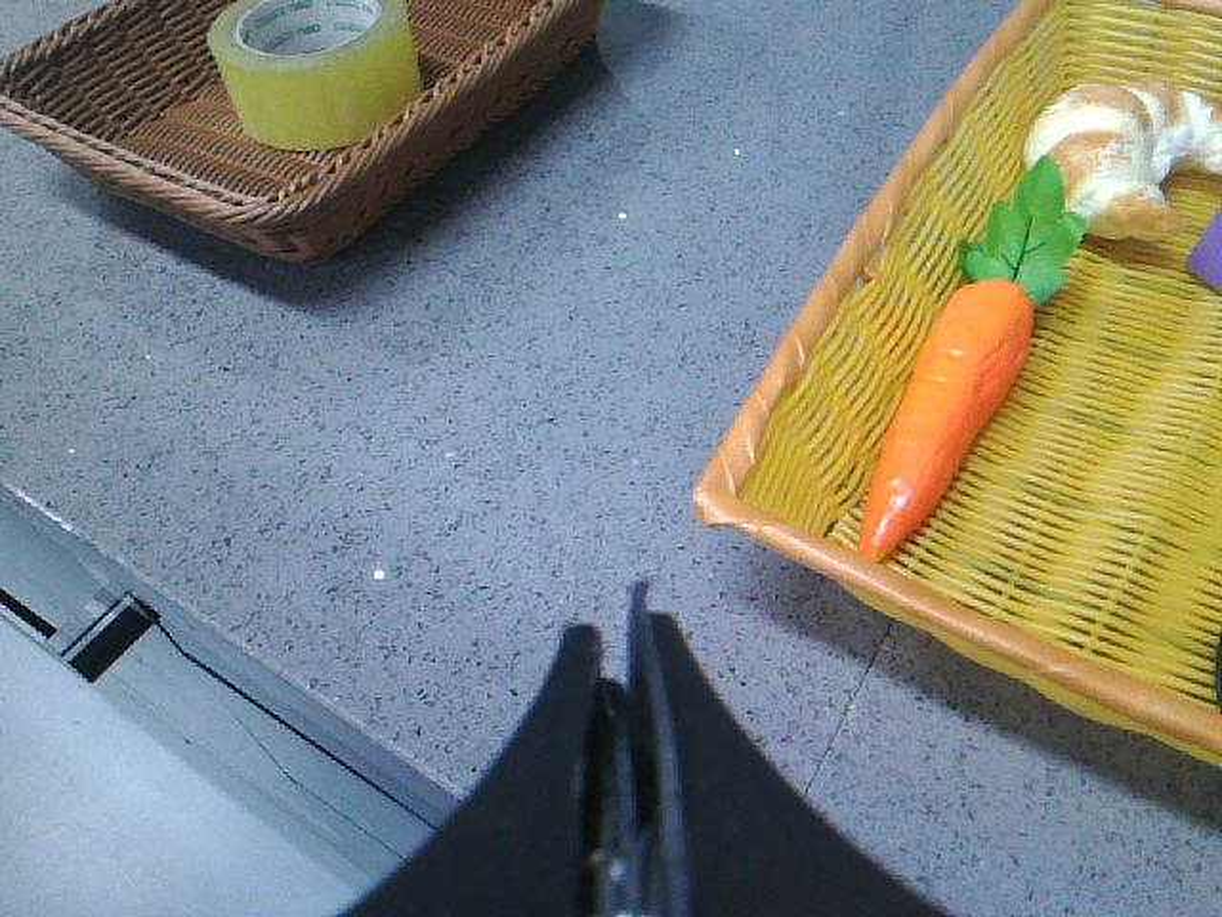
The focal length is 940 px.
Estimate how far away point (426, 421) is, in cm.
41.9
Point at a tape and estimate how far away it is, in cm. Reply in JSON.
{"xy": [316, 71], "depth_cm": 50.2}
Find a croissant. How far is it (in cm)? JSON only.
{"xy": [1117, 138], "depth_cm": 42.3}
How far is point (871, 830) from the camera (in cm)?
29.7
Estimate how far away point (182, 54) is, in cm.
58.4
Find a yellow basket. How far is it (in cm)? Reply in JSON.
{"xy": [1066, 562], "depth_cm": 34.6}
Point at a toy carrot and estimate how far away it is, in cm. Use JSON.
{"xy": [974, 354], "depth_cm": 36.9}
